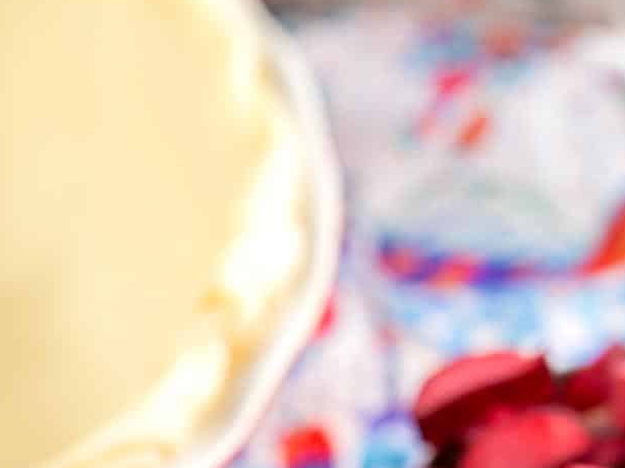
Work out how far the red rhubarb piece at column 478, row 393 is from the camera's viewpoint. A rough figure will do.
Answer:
568 millimeters
